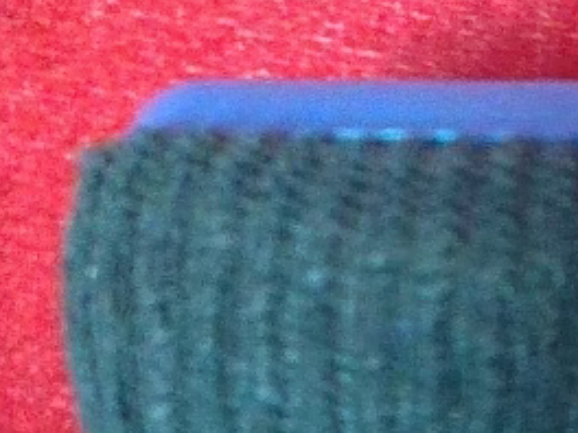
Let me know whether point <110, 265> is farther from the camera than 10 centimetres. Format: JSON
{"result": false}
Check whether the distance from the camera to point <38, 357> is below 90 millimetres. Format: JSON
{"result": false}
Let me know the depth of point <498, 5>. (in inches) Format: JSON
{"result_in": 6.2}
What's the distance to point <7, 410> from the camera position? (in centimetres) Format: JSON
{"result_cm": 18.5}
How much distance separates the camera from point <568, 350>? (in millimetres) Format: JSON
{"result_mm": 74}
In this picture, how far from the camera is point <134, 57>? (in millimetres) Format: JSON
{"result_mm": 163}
